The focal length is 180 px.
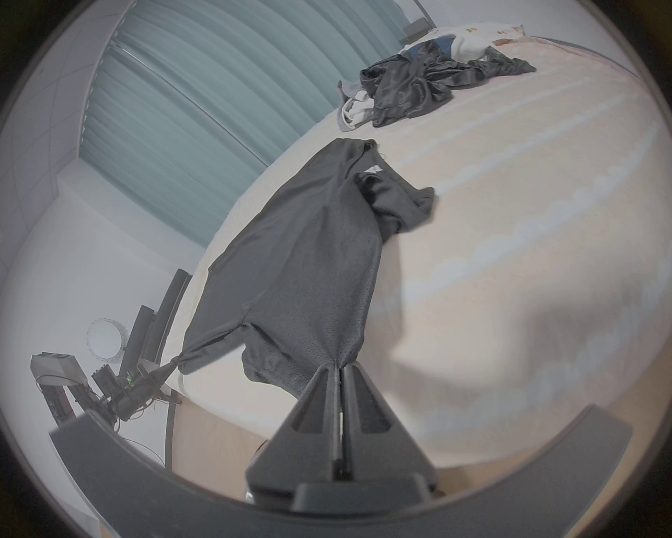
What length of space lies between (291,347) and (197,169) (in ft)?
6.962

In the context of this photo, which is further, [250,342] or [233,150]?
[233,150]

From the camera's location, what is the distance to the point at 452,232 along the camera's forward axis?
11.0cm

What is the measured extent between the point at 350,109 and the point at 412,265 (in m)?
0.453

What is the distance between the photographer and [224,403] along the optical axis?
18.2 centimetres

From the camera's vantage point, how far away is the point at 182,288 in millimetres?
1804

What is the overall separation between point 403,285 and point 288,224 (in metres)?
0.223

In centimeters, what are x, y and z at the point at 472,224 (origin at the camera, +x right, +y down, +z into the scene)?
(9.2, -3.0, 10.2)

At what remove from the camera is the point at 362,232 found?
141 mm

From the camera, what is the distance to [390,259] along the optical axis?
0.131 metres

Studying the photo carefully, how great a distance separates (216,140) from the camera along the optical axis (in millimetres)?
1227

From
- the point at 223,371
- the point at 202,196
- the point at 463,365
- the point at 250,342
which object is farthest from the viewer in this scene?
the point at 202,196

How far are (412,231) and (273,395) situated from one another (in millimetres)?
185

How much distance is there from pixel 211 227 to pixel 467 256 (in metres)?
2.587

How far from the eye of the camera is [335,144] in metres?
0.332

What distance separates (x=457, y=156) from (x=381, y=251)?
0.128 metres

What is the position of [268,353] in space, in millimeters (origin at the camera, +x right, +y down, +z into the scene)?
(-61, 78, 151)

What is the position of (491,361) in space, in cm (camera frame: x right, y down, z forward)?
(7.5, 4.4, 6.4)

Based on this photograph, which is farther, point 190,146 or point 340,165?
point 190,146

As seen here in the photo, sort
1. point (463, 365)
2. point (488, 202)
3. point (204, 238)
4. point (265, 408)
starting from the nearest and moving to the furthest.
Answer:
point (463, 365) < point (488, 202) < point (265, 408) < point (204, 238)

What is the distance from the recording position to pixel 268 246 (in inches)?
11.63

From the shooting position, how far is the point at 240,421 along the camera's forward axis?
15.3 centimetres

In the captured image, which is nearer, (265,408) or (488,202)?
(488,202)
